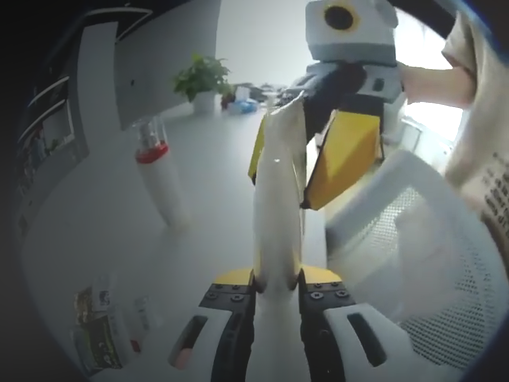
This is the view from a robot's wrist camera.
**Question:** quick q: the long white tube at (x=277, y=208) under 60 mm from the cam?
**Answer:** no

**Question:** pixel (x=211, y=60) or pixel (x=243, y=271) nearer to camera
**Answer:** The nearer one is pixel (x=243, y=271).

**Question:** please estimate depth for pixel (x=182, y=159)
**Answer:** Close to 390 mm.

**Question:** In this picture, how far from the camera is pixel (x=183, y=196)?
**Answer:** That's 283 mm.

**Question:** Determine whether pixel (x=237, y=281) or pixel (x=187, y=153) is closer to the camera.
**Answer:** Pixel (x=237, y=281) is nearer the lens.

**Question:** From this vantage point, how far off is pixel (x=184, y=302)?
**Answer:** Maybe 147 mm.

